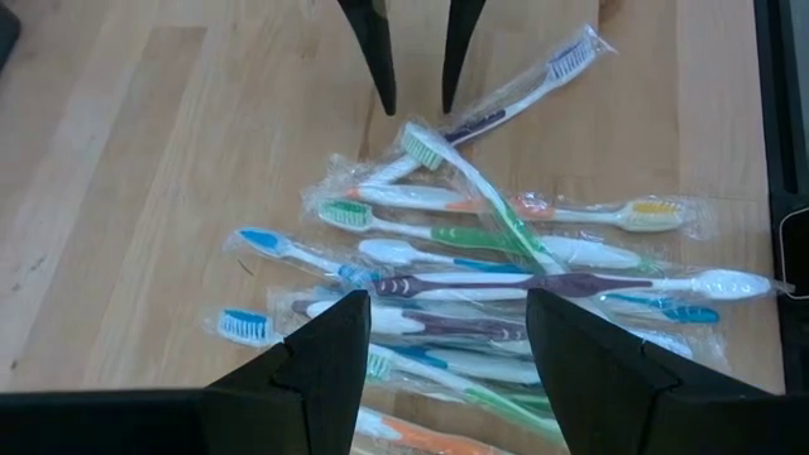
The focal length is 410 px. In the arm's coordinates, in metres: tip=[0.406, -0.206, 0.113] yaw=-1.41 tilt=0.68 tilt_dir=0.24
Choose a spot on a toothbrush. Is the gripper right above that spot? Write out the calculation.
Toothbrush: at (721, 285)
Going straight down, the gripper lands at: (443, 333)
Error right in the image ≈ 0.127 m
Error up in the image ≈ 0.019 m
Image right, in the arm's axes = (cos(yaw), sin(yaw)) = (cos(-1.41), sin(-1.41)) = (0.160, -0.987)
Image up, in the arm's axes = (-sin(yaw), cos(yaw)) = (0.987, 0.160)
Move = error right * image right + error up * image up = 0.127 * (0.160, -0.987) + 0.019 * (0.987, 0.160) = (0.039, -0.122) m
Goal = tip + move = (0.406, -0.206) + (0.039, -0.122) = (0.445, -0.328) m
Distance to move = sqrt(0.039^2 + (-0.122)^2) = 0.128 m
Lined up (within 0.02 m)? 0.128 >= 0.02, so no
